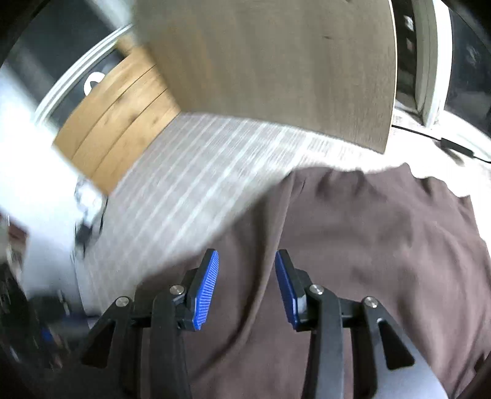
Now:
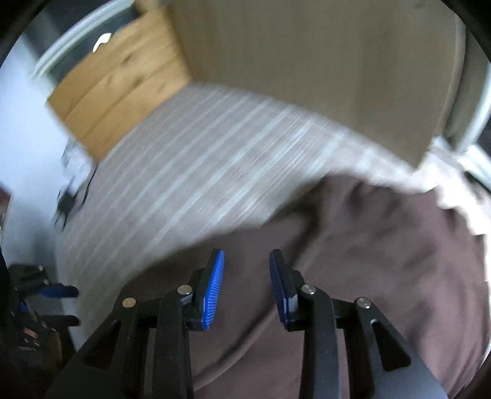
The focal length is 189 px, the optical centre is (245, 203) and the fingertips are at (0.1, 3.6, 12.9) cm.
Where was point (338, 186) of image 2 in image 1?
[308, 175]
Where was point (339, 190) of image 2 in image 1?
[309, 179]
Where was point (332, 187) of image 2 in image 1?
[301, 177]
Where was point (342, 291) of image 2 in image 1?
[322, 271]
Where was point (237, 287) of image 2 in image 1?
[228, 286]
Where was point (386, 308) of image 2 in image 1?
[368, 282]
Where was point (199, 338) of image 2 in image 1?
[194, 337]
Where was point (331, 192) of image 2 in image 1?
[301, 181]
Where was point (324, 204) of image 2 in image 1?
[293, 193]
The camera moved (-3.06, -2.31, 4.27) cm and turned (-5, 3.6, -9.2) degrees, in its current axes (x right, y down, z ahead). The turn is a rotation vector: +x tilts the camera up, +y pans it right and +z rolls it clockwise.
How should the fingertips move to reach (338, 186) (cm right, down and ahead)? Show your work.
Match in image 1: (308, 175)
Lens distortion: too large to triangulate
Estimated depth ≈ 21.0 cm
Right of the camera ≈ 11.4 cm
Down from the camera ≈ -2.1 cm
Offset = (right, down, depth) - fingertips = (11.4, -2.1, 21.0) - (0.1, 3.6, 12.9) = (11.3, -5.7, 8.1) cm
Between the fingers? no
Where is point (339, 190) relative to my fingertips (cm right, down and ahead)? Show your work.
Match in image 1: (309, 179)
Lens distortion: too large to triangulate
Estimated depth ≈ 20.8 cm
Right of the camera ≈ 11.4 cm
Down from the camera ≈ -1.6 cm
Offset = (right, down, depth) - fingertips = (11.4, -1.6, 20.8) - (0.1, 3.6, 12.9) = (11.3, -5.2, 7.9) cm
Between the fingers? no
